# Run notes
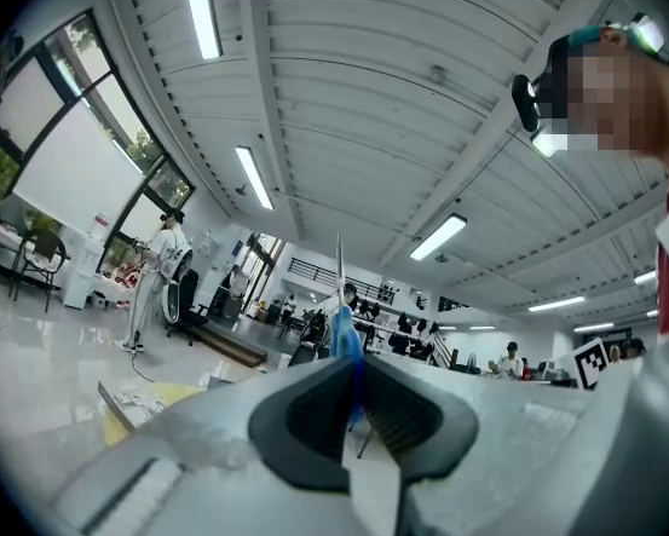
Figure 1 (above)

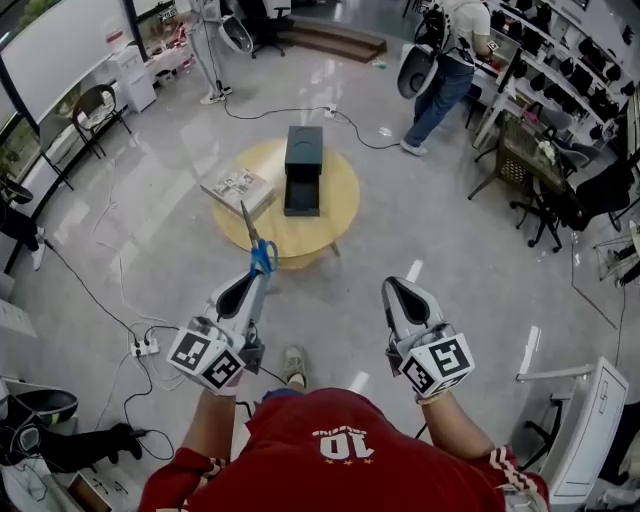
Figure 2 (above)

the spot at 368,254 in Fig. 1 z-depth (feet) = 12
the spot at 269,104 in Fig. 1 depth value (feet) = 4
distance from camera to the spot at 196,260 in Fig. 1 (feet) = 10
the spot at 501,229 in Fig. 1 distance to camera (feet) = 6
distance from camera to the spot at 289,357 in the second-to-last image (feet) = 9
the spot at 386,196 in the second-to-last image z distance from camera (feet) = 7
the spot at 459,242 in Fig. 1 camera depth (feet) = 8
